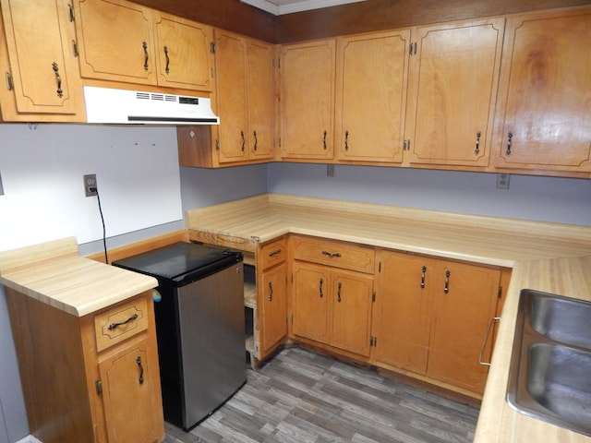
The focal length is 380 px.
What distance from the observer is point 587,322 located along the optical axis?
148cm

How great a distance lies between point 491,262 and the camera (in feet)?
6.70

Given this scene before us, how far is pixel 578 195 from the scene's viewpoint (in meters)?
2.29

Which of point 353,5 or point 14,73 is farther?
point 353,5

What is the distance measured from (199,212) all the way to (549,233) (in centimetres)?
229

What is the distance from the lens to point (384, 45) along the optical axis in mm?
2438

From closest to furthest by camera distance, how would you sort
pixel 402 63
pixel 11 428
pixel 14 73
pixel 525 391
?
pixel 525 391 → pixel 14 73 → pixel 11 428 → pixel 402 63

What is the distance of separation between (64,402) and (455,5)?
288cm

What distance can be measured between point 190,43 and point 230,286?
1.40m

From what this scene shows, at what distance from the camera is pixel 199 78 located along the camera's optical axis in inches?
87.5

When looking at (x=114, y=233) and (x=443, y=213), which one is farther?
(x=443, y=213)

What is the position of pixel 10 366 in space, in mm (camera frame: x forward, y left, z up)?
(1900, 1407, -719)

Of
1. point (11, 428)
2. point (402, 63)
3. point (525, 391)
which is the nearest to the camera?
point (525, 391)

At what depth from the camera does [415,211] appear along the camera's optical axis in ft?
9.17

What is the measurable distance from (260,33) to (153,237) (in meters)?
1.59

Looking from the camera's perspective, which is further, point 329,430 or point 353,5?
point 353,5

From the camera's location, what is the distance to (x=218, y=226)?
8.71 feet

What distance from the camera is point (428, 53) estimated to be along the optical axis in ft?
7.58

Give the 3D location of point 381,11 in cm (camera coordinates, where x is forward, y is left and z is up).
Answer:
(243, -55, 133)

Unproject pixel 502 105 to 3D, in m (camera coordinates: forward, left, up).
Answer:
(2.17, -1.17, 0.65)

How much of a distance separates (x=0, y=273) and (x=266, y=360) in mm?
1680

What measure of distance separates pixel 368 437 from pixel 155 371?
1.18 m

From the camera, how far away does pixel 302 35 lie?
274 cm
